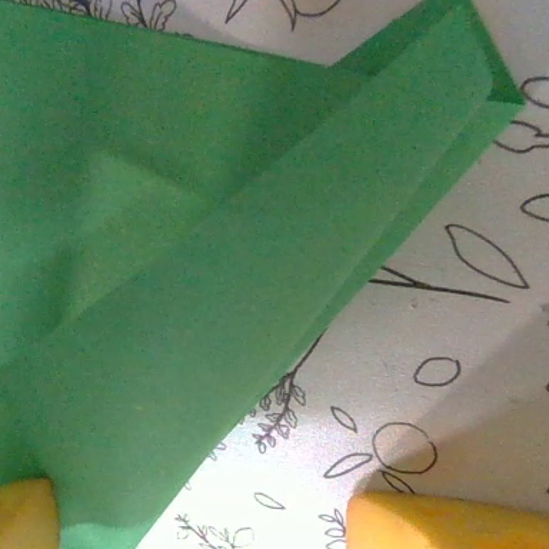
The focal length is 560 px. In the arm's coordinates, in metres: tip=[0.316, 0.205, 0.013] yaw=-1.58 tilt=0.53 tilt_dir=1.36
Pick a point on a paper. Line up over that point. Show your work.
Paper: at (176, 278)
Spot straight below the gripper: (237, 477)
Gap right in the picture ≈ -0.004 m
Gap up in the picture ≈ 0.039 m
Picture right, in the arm's axes = (cos(yaw), sin(yaw)) = (cos(-1.58), sin(-1.58)) = (-0.009, -1.000)
Picture up, in the arm's axes = (-sin(yaw), cos(yaw)) = (1.000, -0.009)
Move = gap right × picture right + gap up × picture up = -0.004 × (-0.009, -1.000) + 0.039 × (1.000, -0.009) = (0.039, 0.004) m
Goal = tip + move = (0.316, 0.205) + (0.039, 0.004) = (0.355, 0.209) m
Distance to move = √(0.039² + 0.004²) = 0.039 m
Lined up before moving (within 0.02 m)? 0.039 ≥ 0.02, so no
